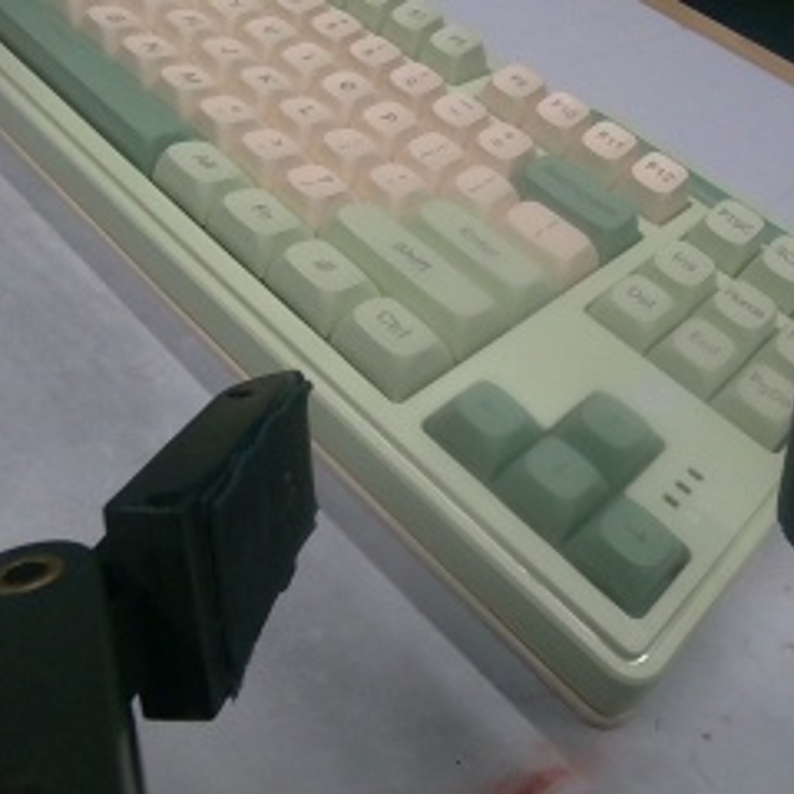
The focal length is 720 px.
Operator: need width of the Ctrl key seen at (388, 342)
(in cm) Leave out the unit.
Robot: 2.2
Operator: The Ctrl key seen at (388, 342) is how far from the keyboard seen at (421, 236)? (in cm) Leave out the unit.
Robot: 4.1
Operator: Quick one: the keyboard seen at (421, 236) or the Ctrl key seen at (388, 342), which is farther out from the camera?
Robot: keyboard
